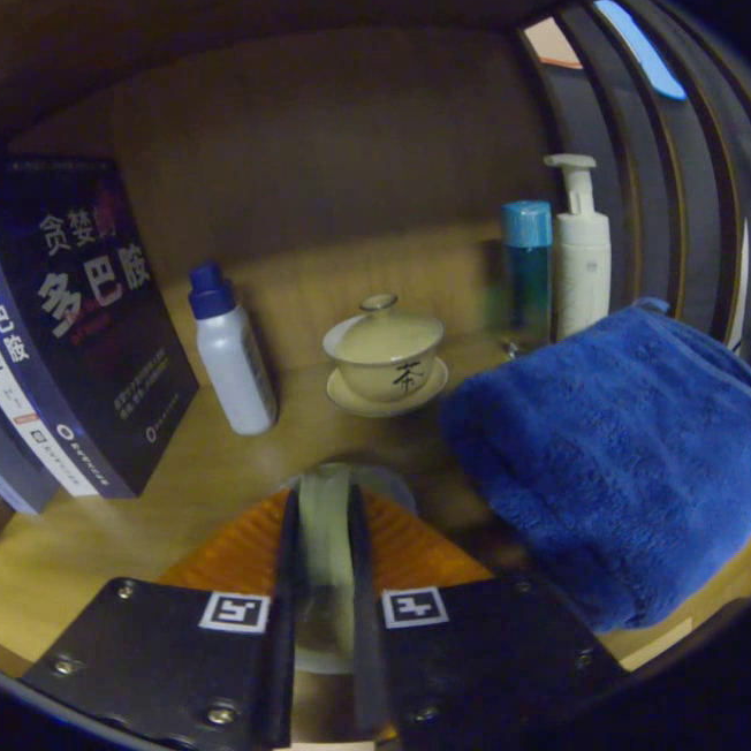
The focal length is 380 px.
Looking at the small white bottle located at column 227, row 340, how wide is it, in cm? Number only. 4
